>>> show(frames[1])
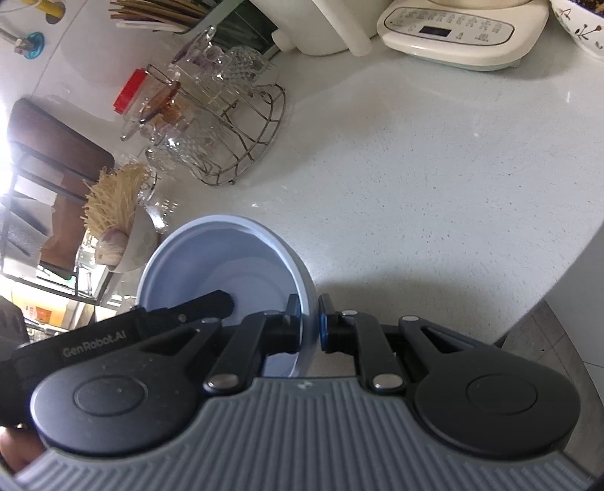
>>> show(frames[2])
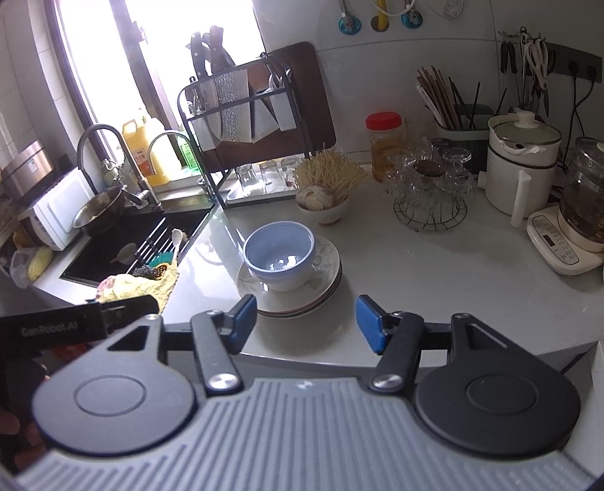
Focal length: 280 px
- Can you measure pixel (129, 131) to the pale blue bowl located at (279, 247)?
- roughly 86.3 cm
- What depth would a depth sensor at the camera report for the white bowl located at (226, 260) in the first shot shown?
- roughly 16.5 cm
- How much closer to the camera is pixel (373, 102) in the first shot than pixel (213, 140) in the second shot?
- 42.5 cm
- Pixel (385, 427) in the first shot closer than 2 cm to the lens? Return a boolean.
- false
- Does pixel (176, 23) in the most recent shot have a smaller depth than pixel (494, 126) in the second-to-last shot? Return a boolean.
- false
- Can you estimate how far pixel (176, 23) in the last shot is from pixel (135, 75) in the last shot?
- roughly 31.1 cm
